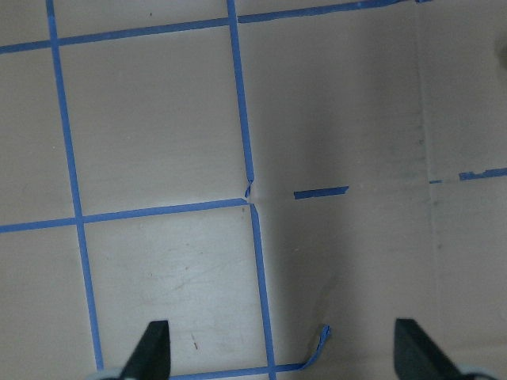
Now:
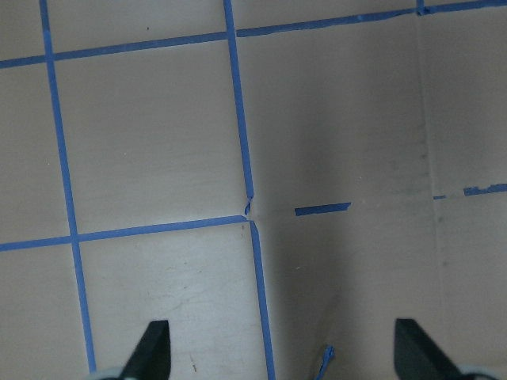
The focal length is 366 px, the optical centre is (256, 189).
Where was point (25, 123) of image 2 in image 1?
[31, 107]
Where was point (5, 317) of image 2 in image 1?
[12, 296]
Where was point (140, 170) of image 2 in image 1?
[143, 154]
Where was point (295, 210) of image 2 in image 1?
[295, 193]
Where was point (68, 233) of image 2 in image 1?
[73, 215]
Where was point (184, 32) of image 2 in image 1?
[187, 18]
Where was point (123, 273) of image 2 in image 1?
[126, 254]
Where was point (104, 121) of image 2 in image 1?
[108, 105]
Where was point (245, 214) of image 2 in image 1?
[246, 197]
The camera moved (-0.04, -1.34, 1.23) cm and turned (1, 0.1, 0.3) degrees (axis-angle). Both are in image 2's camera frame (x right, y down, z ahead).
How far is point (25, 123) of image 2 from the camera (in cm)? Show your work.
Match in image 1: (31, 107)
Lens distortion: small
Without the rotation = (31, 107) rotated by (-1, -0.1, -0.3) degrees = (31, 115)
Shift in y = 115 - 123 = -8 px, too small to triangulate
Depth: about 48.7 cm
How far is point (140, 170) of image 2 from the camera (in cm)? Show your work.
Match in image 1: (143, 154)
Lens distortion: small
Without the rotation = (143, 154) rotated by (-1, -0.1, -0.3) degrees = (142, 161)
Shift in y = 161 - 170 = -9 px, too small to triangulate
Depth: about 48.8 cm
